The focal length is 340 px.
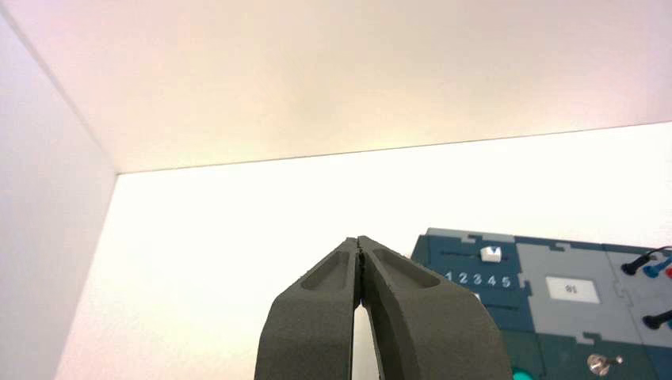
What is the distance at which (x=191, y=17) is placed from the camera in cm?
40.0

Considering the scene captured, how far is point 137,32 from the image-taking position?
1.328 ft

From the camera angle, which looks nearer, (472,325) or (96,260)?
(472,325)

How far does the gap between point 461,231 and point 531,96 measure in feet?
0.973

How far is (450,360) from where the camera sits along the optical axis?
0.069 meters

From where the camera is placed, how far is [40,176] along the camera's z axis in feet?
1.308

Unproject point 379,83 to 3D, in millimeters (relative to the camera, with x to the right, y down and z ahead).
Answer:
(65, -156, 497)

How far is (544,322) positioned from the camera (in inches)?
13.40

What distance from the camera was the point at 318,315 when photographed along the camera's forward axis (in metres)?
0.077

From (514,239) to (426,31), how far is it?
0.283 metres

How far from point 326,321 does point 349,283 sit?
0.070 ft

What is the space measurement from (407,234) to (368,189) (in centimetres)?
9.9

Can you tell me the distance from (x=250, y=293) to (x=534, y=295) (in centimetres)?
33.1

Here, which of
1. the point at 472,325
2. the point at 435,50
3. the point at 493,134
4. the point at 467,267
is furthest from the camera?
the point at 493,134

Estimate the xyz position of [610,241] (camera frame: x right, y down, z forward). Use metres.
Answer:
(0.396, 0.072, 0.489)

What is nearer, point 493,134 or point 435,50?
point 435,50

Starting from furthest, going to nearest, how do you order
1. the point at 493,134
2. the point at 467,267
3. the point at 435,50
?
1. the point at 493,134
2. the point at 435,50
3. the point at 467,267

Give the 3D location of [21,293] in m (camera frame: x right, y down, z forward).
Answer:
(-0.328, 0.107, 0.356)

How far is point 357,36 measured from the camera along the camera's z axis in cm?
43.9

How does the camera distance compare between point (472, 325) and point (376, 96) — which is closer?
point (472, 325)

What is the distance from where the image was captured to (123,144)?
528 mm

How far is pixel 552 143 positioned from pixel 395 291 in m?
0.653

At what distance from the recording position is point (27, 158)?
38.2 centimetres
